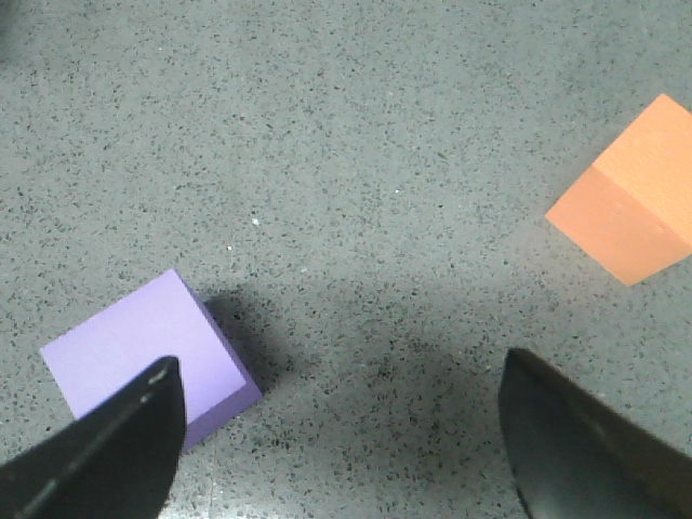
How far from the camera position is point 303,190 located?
1.018 ft

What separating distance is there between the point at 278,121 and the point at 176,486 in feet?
0.68

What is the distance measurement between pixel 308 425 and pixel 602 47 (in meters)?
0.30

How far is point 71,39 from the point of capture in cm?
34.0

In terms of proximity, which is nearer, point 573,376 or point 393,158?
point 573,376

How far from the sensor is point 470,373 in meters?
0.28

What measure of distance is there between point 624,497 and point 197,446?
0.748ft

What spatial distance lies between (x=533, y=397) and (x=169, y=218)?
24.6 cm

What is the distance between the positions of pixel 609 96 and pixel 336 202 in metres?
0.19

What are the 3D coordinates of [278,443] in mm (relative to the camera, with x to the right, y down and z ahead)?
(-32, 97, 263)

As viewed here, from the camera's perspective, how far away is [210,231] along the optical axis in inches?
11.78

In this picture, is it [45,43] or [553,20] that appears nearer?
[45,43]

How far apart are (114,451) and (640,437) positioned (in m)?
0.08

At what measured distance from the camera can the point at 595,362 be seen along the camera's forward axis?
0.927ft

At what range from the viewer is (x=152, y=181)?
1.013 feet

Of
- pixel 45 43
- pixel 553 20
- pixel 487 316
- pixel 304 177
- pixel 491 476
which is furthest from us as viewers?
pixel 553 20

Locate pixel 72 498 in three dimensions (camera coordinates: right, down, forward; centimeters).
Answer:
(-3.5, 3.3, 7.0)

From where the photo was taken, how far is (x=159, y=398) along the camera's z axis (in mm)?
99

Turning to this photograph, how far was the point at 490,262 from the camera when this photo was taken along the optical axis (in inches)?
11.79

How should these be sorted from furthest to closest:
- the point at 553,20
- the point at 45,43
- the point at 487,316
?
the point at 553,20, the point at 45,43, the point at 487,316

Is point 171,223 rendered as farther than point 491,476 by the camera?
Yes

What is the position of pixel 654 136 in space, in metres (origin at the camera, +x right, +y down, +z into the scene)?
(0.150, -0.053, 0.259)

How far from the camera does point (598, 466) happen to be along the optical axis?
78 millimetres
